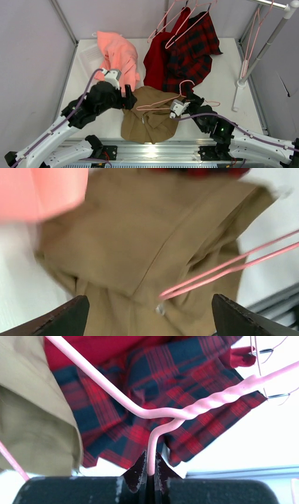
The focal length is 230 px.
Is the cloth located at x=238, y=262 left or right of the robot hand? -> Confirmed: right.
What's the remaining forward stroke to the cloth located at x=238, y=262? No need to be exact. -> That'd be 19cm.
